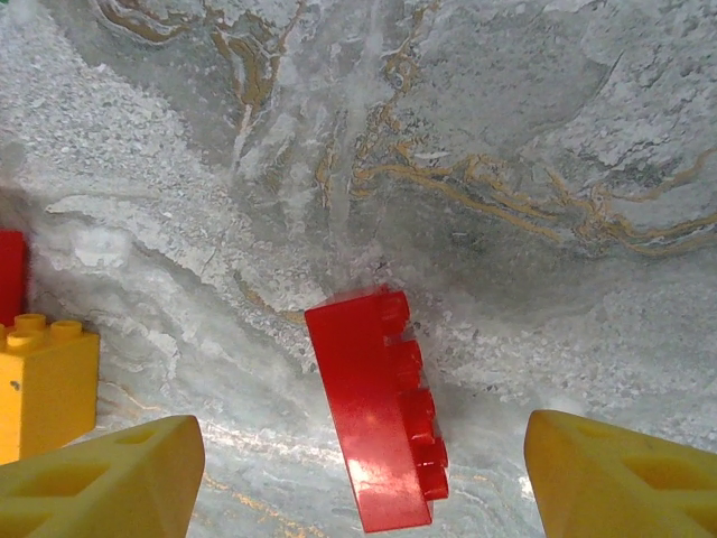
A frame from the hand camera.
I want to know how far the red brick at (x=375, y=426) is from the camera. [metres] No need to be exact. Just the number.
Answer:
0.12
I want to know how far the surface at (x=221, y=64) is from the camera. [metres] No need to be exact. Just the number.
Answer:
0.15
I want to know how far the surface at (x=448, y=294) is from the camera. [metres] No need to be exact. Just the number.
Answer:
0.14
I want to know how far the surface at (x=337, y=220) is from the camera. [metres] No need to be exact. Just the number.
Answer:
0.14
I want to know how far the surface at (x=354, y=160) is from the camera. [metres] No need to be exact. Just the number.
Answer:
0.14
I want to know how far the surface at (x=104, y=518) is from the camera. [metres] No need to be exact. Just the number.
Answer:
0.06
